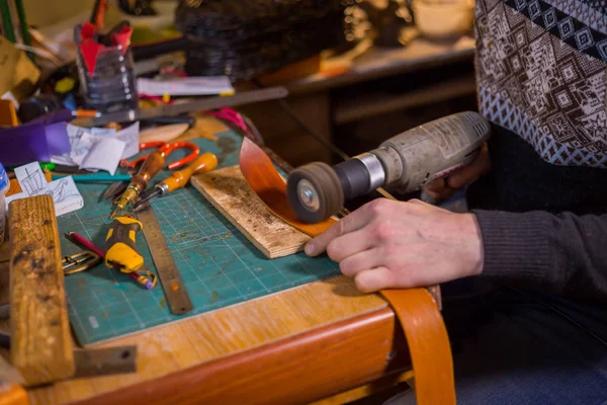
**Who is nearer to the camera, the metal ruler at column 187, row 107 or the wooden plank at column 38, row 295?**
the wooden plank

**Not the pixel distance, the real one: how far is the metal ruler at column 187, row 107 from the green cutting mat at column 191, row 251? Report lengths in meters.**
0.48 m

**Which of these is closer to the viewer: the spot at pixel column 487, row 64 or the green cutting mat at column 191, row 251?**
the green cutting mat at column 191, row 251

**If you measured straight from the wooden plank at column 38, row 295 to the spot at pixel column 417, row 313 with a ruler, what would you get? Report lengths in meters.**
0.46 m

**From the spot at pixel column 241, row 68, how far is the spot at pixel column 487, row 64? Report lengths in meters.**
0.62 m

